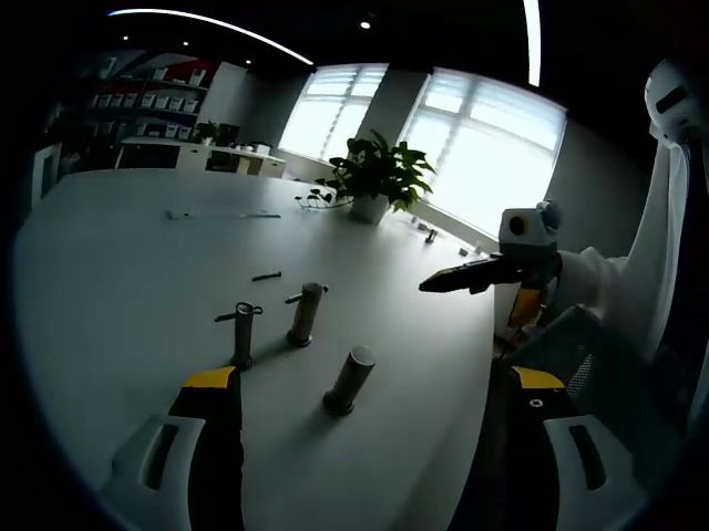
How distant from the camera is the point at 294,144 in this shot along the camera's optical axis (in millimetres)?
3521

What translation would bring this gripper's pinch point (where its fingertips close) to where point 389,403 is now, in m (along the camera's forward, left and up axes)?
(0.079, -0.016, -0.067)

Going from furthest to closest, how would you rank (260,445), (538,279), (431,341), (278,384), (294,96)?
1. (294,96)
2. (431,341)
3. (538,279)
4. (278,384)
5. (260,445)

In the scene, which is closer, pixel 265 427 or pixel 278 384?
pixel 265 427

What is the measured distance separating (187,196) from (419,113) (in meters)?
2.83

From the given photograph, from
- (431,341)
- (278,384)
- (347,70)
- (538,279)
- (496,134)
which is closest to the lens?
(278,384)

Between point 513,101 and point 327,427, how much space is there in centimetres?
311.1

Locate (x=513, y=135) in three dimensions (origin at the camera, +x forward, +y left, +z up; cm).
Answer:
(188.2, -158.1, 146.9)

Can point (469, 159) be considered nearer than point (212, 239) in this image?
No

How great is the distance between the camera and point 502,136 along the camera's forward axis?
6.403 ft

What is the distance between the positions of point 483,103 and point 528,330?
2.45m

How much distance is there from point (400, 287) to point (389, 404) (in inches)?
11.11

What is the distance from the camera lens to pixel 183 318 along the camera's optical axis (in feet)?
0.57

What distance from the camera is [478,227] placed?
226.0cm

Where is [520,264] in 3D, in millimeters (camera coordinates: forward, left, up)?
(250, -190, 6)

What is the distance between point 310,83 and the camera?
3.21 metres

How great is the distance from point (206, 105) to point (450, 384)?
567.5 centimetres

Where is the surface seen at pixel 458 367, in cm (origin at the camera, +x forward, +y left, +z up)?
(28.1, -12.1, -13.3)

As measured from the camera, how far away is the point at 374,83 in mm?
2632

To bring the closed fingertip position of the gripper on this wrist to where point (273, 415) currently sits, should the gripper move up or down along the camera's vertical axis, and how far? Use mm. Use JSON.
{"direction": "down", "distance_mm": 51}

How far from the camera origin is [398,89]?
2.39 metres

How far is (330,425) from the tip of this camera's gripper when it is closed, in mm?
81

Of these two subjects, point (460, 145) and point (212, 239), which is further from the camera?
point (460, 145)

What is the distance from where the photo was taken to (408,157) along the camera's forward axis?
2.642 feet

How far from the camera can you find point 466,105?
207.0 cm

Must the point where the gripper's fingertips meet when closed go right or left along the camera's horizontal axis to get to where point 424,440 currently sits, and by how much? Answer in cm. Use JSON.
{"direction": "right", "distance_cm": 4.7}

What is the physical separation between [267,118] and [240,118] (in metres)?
0.83
